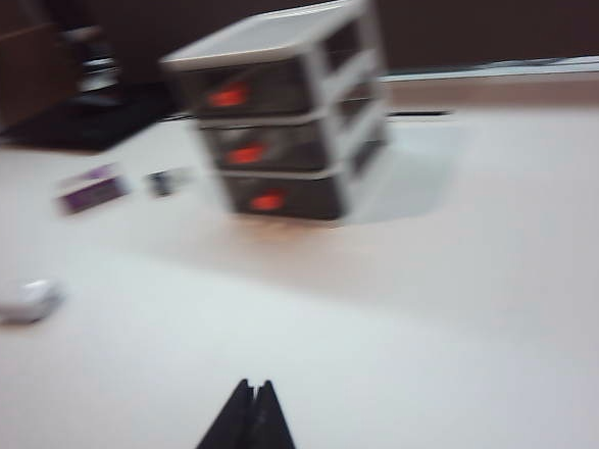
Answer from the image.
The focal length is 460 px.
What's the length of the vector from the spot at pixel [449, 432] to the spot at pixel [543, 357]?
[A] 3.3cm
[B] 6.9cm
[B]
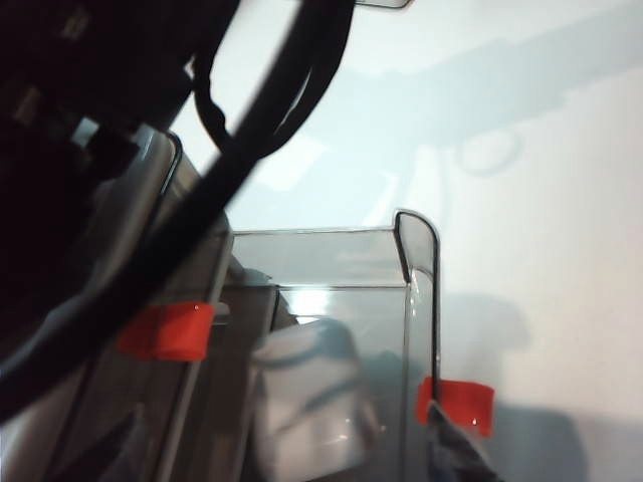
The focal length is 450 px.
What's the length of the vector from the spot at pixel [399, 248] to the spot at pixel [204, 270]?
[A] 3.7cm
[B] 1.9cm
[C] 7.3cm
[C]
